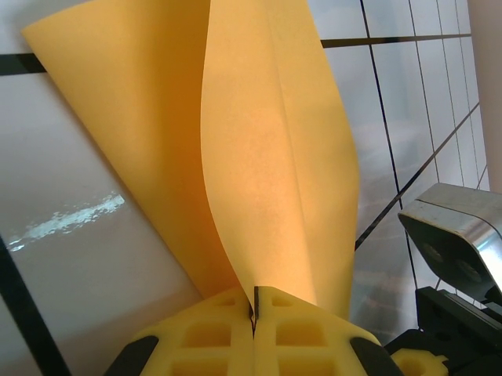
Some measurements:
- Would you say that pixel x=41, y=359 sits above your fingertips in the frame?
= nope
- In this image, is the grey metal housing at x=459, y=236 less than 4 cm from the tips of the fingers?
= nope
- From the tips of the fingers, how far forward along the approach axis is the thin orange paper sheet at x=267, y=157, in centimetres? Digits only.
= 2.2
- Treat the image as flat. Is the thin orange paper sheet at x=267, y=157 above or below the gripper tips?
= above
